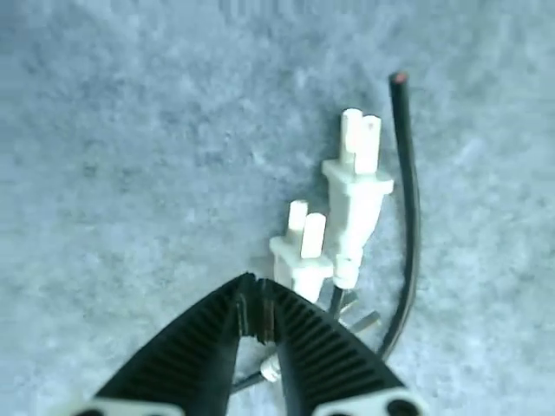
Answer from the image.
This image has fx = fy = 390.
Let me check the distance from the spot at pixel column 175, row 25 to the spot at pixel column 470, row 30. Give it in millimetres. About 81mm apart.
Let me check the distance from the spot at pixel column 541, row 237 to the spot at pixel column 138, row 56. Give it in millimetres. About 146mm apart.
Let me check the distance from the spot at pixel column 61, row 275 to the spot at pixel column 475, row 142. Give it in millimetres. About 158mm apart.
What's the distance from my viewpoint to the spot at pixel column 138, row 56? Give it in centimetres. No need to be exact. It's 11cm away.
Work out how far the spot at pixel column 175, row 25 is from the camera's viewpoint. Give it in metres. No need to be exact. Maybe 0.11m.
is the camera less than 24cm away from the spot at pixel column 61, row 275 Yes
